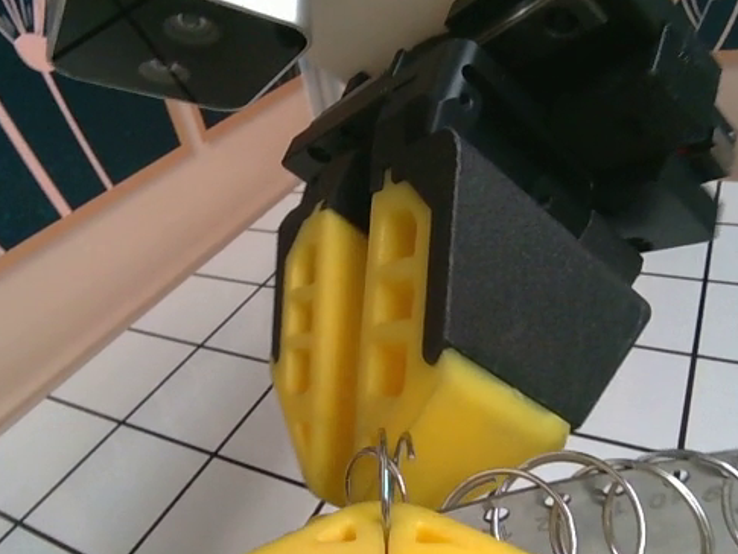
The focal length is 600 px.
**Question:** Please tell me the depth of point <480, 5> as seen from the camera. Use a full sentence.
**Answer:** Measured from the camera, point <480, 5> is 118 mm away.

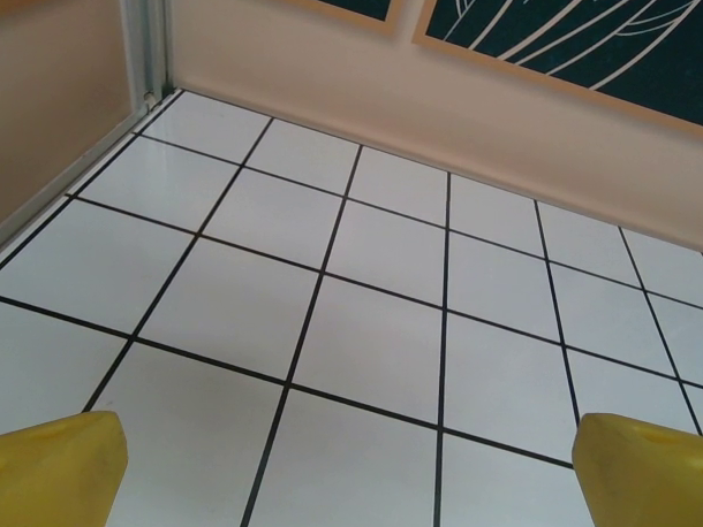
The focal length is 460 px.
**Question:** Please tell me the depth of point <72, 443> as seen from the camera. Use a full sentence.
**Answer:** Measured from the camera, point <72, 443> is 77 mm away.

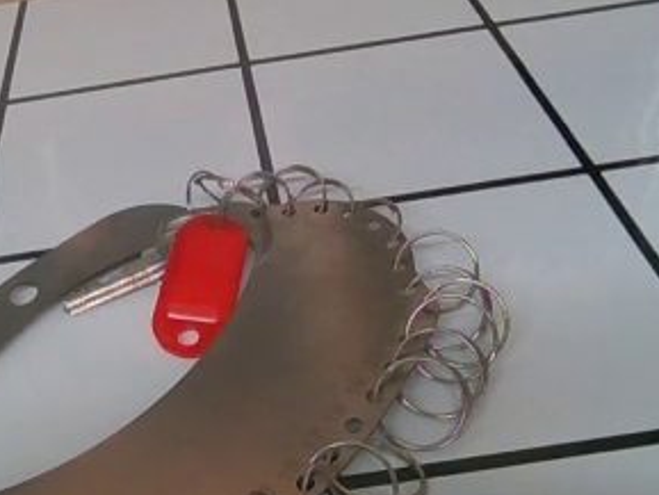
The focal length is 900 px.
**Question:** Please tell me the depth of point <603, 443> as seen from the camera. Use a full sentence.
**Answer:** Measured from the camera, point <603, 443> is 217 mm away.

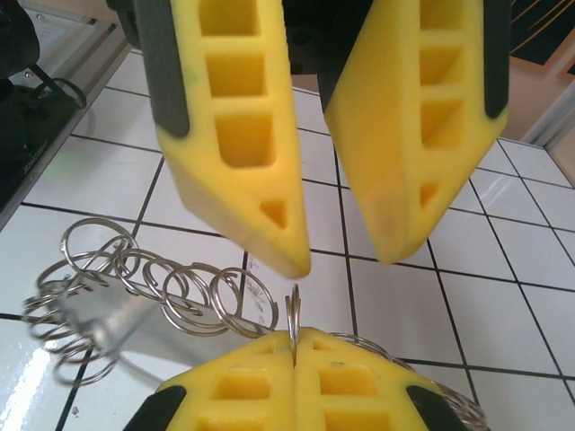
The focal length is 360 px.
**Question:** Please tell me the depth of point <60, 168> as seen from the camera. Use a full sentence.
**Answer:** Measured from the camera, point <60, 168> is 338 mm away.

